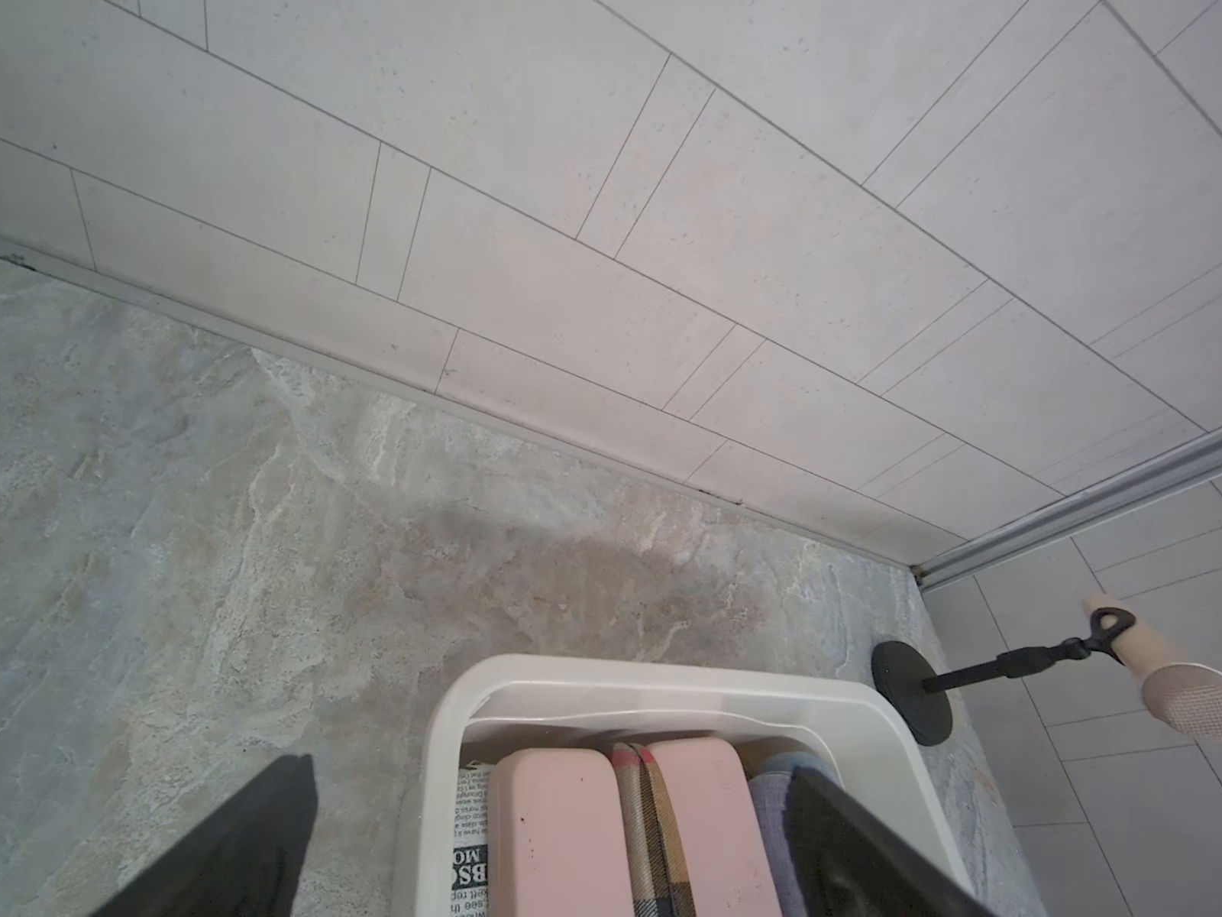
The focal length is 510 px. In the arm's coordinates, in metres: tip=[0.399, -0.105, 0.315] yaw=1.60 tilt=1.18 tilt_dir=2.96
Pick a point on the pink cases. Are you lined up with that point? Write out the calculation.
Pink cases: pixel (557, 824)
Going straight down, the gripper lands at: (333, 864)
Offset right in the picture: about 0.082 m
Offset up in the picture: about 0.011 m
Picture right, in the arm's axes = (cos(yaw), sin(yaw)) = (cos(1.60), sin(1.60)) = (-0.029, 1.000)
Picture up, in the arm's axes = (-sin(yaw), cos(yaw)) = (-1.000, -0.029)
Move = offset right * picture right + offset up * picture up = 0.082 * (-0.029, 1.000) + 0.011 * (-1.000, -0.029) = (-0.013, 0.082) m
Target = tip + move = (0.399, -0.105) + (-0.013, 0.082) = (0.386, -0.023) m
Length of the move = sqrt((-0.013)^2 + 0.082^2) = 0.083 m
Lined up (within 0.02 m)? 0.083 >= 0.02, so no
